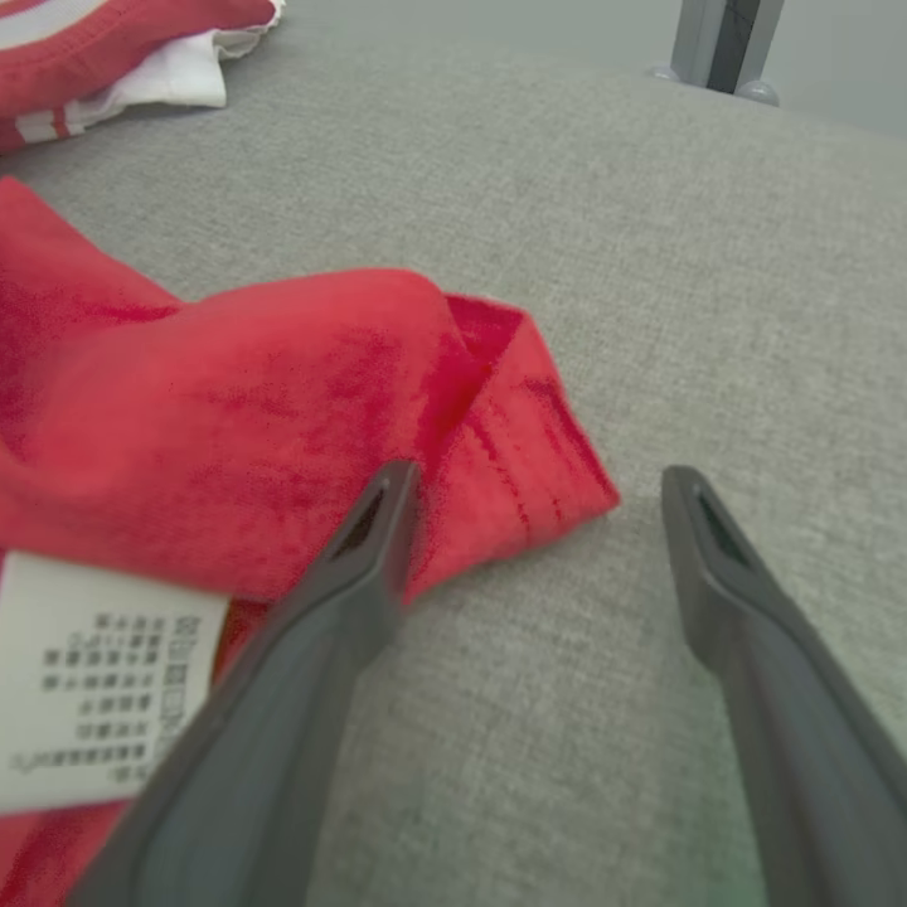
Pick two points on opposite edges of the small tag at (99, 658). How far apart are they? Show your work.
Actual span ≈ 2.7 cm
Edges: (69, 805), (117, 572)
Span in the image = √((117 - 69)² + (805 - 572)²) = 238 px
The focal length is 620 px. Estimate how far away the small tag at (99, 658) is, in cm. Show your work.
Distance from the camera = focal length · actual span / span in the image = 620 · 2.7 / 238 = 7.0 cm
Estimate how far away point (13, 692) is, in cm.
6.7
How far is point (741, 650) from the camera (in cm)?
7.5
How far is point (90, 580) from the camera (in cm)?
7.4
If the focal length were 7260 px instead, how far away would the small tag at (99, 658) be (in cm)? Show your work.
Distance from the camera = focal length · actual span / span in the image = 7260 · 2.7 / 238 = 82.4 cm
